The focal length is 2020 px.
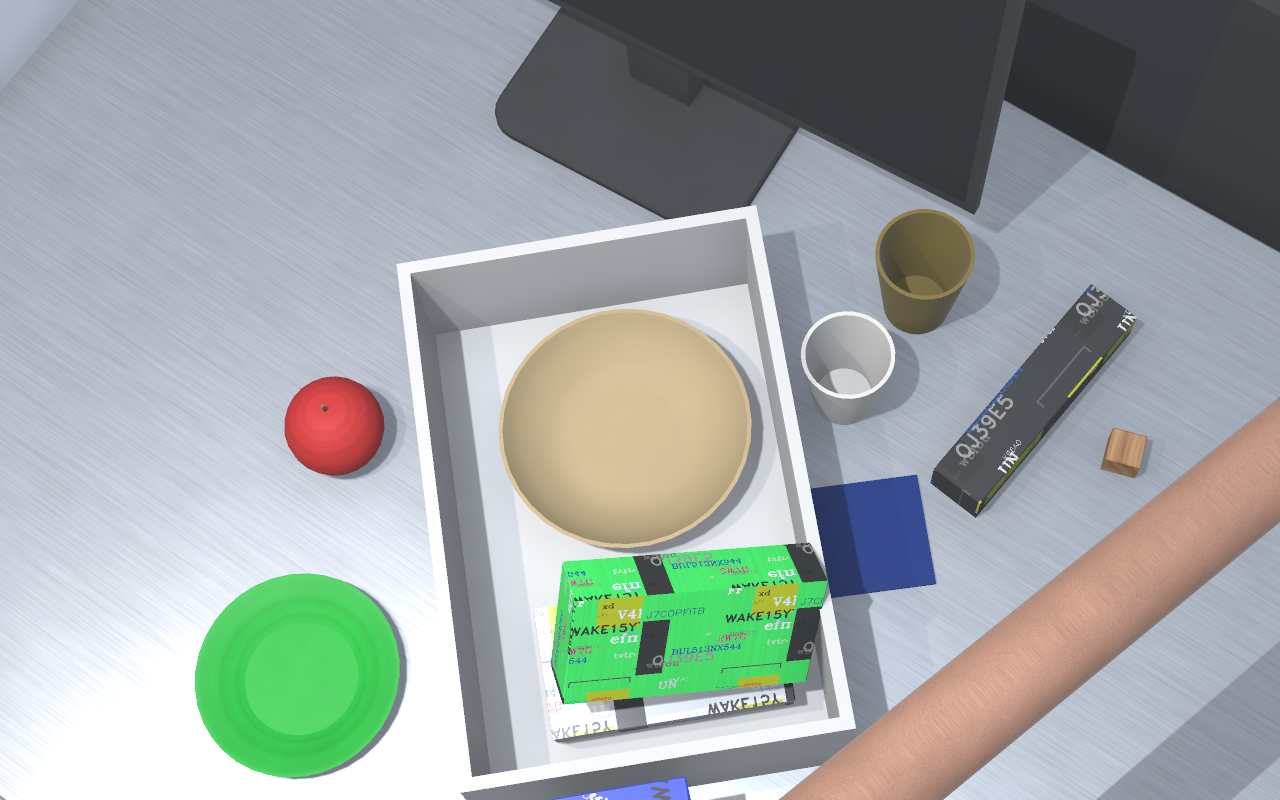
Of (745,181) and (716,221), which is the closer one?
(716,221)

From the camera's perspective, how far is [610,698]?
4.399 feet

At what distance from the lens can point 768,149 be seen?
5.183 ft

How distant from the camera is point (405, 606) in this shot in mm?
1481

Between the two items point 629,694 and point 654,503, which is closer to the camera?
point 629,694

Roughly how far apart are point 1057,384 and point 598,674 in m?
0.409

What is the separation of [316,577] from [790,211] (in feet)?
1.503

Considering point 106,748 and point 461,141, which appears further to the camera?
point 461,141

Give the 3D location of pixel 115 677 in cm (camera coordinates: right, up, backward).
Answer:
(-38.2, -20.2, -147.5)

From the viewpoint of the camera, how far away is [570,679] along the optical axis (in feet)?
4.334

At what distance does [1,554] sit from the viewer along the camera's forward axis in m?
1.513

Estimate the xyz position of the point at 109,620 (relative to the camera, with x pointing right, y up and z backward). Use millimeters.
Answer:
(-391, -162, -1491)

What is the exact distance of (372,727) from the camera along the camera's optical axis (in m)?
1.433

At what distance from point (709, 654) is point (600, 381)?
0.271 m

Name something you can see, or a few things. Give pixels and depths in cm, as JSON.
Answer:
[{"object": "cup", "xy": [847, 365], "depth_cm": 151.5}, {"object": "plate", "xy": [297, 675], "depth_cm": 146.4}]

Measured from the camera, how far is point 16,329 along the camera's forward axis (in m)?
1.576

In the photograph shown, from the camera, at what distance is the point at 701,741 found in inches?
51.71

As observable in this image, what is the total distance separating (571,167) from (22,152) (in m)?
0.446
